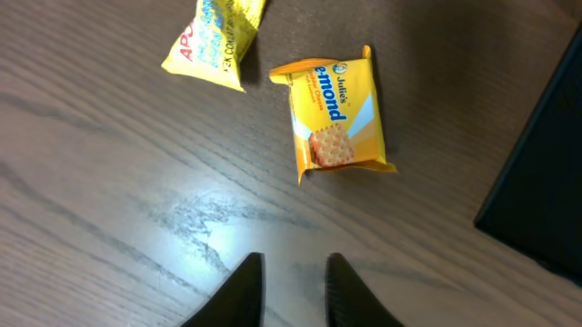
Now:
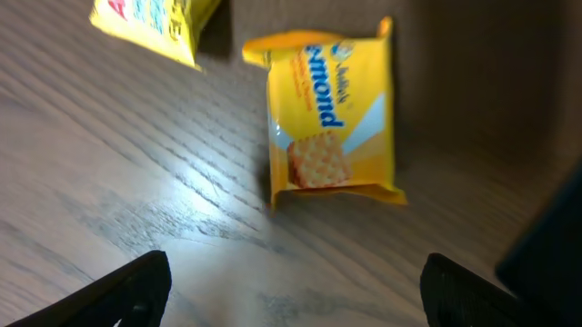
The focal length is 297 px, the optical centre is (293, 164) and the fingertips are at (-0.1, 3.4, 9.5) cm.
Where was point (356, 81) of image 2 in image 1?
[351, 87]
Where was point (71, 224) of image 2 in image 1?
[140, 220]
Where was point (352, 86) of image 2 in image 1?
[349, 91]
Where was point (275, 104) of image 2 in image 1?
[297, 108]
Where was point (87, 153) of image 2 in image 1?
[154, 163]
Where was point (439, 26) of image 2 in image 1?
[403, 47]
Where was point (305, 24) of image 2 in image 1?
[311, 55]
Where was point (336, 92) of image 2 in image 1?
[339, 95]
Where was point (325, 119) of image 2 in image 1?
[333, 115]
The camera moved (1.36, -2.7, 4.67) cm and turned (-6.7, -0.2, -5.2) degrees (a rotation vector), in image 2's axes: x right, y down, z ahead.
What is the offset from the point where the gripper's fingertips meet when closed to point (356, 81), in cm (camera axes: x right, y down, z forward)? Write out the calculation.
Same point in image 1: (351, 87)
Lens distortion: small
With the camera's turn undone = (351, 87) rotated by (6.7, 0.2, 5.2) degrees = (363, 55)
Parallax in y = 55 − 81 = -26 px
Pixels from centre = 55 − 164 = -109 px
Depth = (focal length × move down − pixels from centre × move ahead) / parallax = (297 × (-2.7) − (-109) × 4.67) / (-26) = (-801.9 − (-509.03)) / (-26) = -292.87 / (-26) = 11.3 cm
Right of the camera = (x − centre x) × depth / focal length = (356 − 293) × 11.3 / 297 = 2.4 cm
Down from the camera = (y − centre y) × depth / focal length = (81 − 164) × 11.3 / 297 = -3.2 cm
From the fingertips = (right, down, depth) − fingertips = (2.4, -3.2, 11.3) − (-0.1, 3.4, 9.5) = (2.5, -6.6, 1.8) cm
Would closing now pinch that exact spot? no
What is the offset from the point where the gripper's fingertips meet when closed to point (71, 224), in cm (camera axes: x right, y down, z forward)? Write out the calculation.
Same point in image 1: (140, 220)
Lens distortion: small
With the camera's turn undone = (140, 220) rotated by (6.7, 0.2, 5.2) degrees = (140, 171)
Parallax in x = 140 − 71 = 69 px
Pixels from centre = 140 − 293 = -153 px
Depth = (focal length × move right − pixels from centre × move ahead) / parallax = (297 × 1.36 − (-153) × 4.67) / 69 = (403.92 − (-714.51)) / 69 = 1118.43 / 69 = 16.2 cm
Right of the camera ≈ -12.3 cm
Down from the camera ≈ 3.4 cm
From the fingertips = (right, down, depth) − fingertips = (-12.3, 3.4, 16.2) − (-0.1, 3.4, 9.5) = (-12.2, 0.0, 6.7) cm
Would closing now pinch that exact spot? no
